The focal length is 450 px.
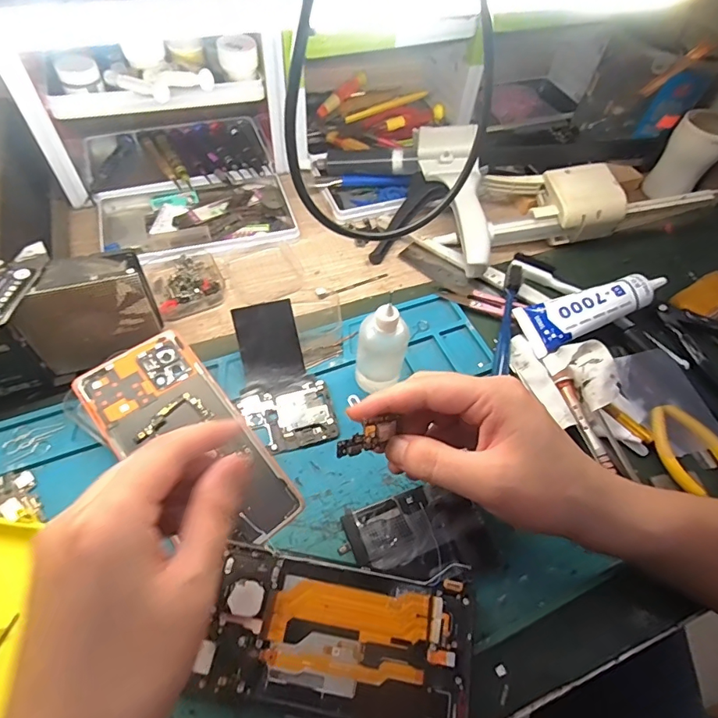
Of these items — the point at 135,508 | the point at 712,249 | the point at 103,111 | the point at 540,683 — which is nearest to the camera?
the point at 135,508

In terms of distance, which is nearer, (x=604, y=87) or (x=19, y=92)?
(x=19, y=92)

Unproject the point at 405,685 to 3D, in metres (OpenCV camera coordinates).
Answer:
(0.025, 0.174, 0.243)

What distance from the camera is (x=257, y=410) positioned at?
331mm

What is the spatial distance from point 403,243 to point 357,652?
34.2 centimetres

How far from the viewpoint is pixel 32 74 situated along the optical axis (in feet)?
1.20

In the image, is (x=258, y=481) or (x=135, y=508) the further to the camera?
(x=258, y=481)

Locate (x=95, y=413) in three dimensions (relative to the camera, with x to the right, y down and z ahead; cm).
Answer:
(-17.1, 3.5, 29.6)

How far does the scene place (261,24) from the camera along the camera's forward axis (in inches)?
15.09

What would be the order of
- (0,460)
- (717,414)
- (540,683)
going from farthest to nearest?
1. (717,414)
2. (0,460)
3. (540,683)

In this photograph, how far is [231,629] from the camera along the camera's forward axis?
0.25 metres

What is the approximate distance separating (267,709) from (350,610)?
0.06 metres

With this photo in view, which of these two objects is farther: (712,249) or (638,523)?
(712,249)

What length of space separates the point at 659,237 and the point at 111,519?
0.52m

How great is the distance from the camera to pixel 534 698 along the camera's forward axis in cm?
25.1

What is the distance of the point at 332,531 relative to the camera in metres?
0.29

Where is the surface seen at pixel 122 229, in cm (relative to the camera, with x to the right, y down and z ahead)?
(-22.5, -12.4, 43.3)

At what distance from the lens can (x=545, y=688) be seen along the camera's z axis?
25.4 centimetres

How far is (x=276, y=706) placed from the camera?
236 millimetres

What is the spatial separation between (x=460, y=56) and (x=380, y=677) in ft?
1.83

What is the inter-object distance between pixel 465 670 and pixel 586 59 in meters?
0.66

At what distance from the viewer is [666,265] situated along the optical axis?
44.5 centimetres

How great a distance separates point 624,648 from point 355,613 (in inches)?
6.31
